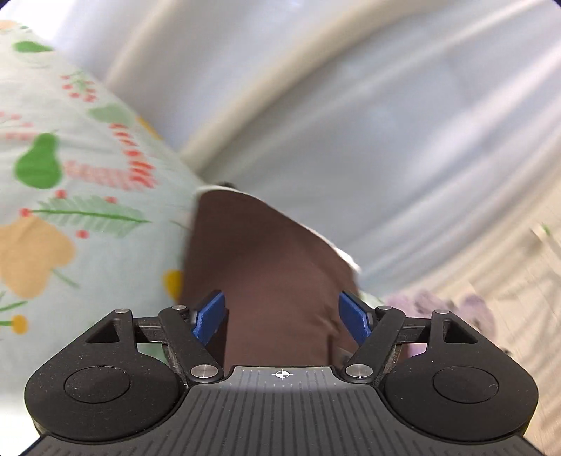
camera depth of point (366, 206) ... 23.9 inches.
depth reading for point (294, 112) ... 17.9 inches.
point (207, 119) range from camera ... 16.9 inches.
